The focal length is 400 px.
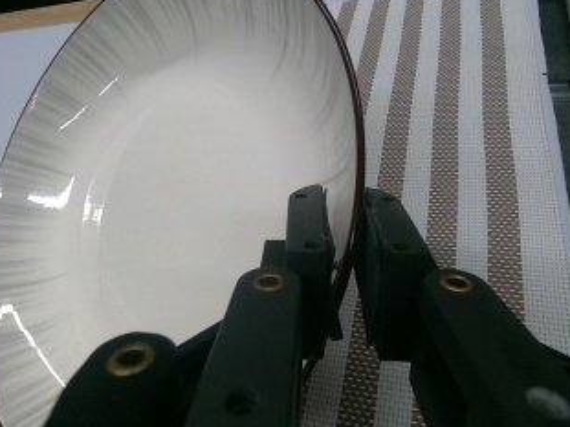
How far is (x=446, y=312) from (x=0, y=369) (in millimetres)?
144

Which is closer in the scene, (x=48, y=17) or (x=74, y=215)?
(x=74, y=215)

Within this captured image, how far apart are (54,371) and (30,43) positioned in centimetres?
37.4

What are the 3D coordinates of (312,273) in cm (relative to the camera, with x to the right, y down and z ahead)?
(0.5, 1.1, 7.5)

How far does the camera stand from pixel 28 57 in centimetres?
37.3

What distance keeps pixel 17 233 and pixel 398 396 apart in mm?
166

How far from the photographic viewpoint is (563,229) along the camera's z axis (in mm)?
138

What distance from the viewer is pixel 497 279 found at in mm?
133

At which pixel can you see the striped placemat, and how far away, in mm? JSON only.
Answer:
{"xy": [471, 131], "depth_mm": 175}

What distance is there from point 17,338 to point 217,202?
0.280 feet

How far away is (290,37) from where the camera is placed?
132 millimetres

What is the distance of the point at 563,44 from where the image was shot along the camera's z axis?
115.2 centimetres

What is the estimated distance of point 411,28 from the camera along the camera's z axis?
234 millimetres

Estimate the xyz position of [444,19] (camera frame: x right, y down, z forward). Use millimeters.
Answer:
(95, -116, 230)

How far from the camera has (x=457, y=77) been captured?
197 millimetres

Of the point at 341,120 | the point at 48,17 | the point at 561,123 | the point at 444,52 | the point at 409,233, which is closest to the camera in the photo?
the point at 409,233

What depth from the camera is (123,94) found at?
0.180m

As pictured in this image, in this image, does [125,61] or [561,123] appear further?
[561,123]
